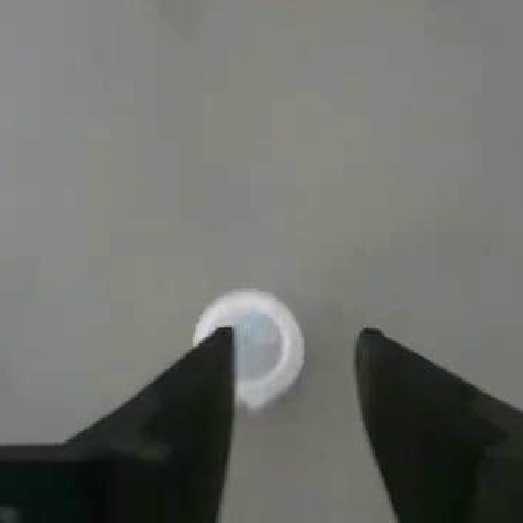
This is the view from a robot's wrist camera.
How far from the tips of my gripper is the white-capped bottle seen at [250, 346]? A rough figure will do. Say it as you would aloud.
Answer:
three centimetres
